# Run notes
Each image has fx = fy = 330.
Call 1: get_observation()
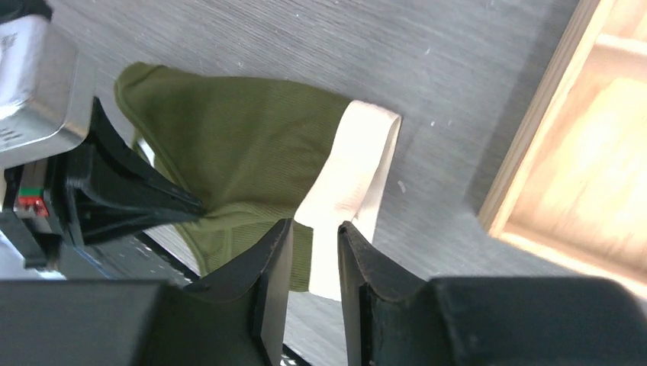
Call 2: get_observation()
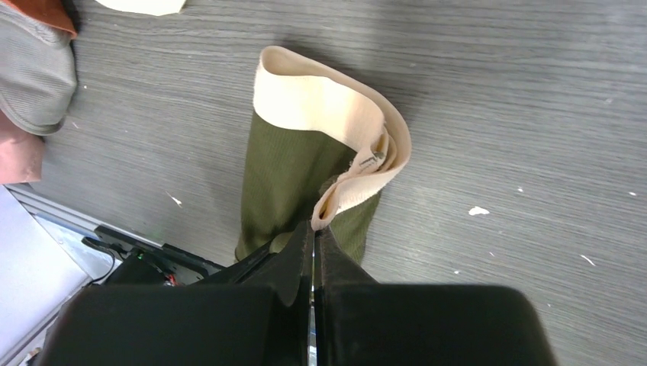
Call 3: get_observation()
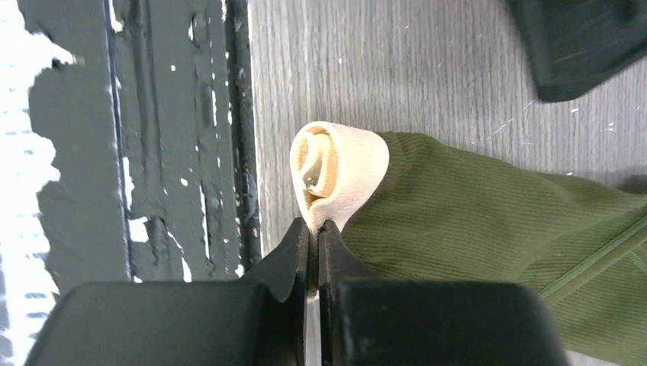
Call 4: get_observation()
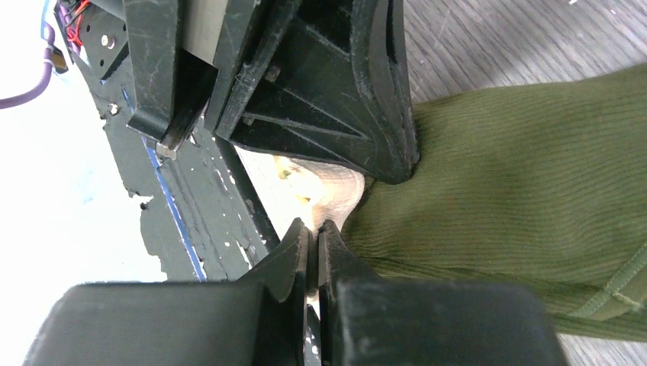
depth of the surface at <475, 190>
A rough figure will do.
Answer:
approx. 5 inches
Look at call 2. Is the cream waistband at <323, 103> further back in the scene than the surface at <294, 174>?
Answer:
no
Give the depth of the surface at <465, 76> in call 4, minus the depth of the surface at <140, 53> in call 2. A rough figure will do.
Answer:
-3 inches
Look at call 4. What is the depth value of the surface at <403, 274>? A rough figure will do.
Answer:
approx. 6 inches
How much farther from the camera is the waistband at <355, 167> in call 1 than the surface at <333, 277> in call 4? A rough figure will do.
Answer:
6 inches
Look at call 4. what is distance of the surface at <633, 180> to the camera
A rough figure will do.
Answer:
approx. 4 inches
